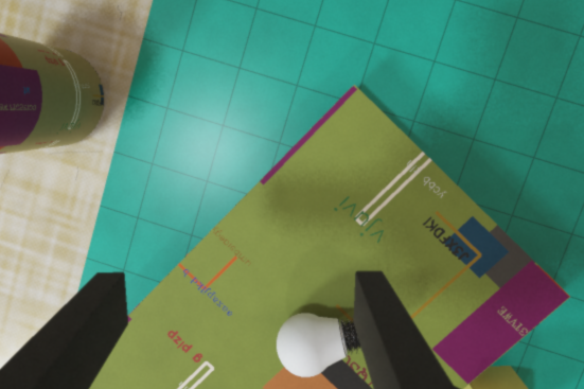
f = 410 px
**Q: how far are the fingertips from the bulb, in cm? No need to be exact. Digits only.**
10

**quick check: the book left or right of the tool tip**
right

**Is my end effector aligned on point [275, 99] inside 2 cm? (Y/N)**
N

